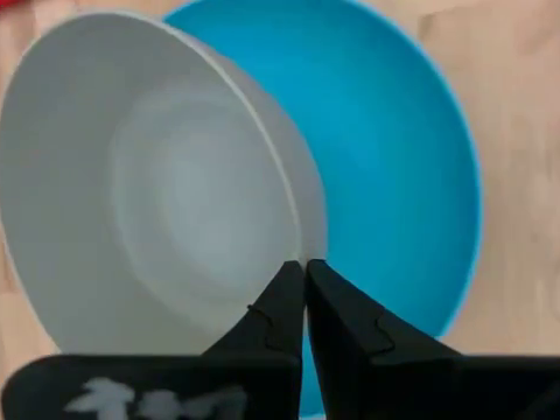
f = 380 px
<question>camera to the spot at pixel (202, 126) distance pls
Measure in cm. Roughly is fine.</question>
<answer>~17 cm</answer>
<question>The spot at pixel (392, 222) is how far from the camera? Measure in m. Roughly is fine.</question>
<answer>~0.22 m</answer>
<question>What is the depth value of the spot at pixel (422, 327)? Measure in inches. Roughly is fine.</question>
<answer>~8 in</answer>
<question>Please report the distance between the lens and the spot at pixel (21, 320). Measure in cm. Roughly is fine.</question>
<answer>~32 cm</answer>
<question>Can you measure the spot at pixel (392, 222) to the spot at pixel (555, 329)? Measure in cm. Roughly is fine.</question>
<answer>~10 cm</answer>
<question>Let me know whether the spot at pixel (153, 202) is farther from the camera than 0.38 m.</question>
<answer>no</answer>
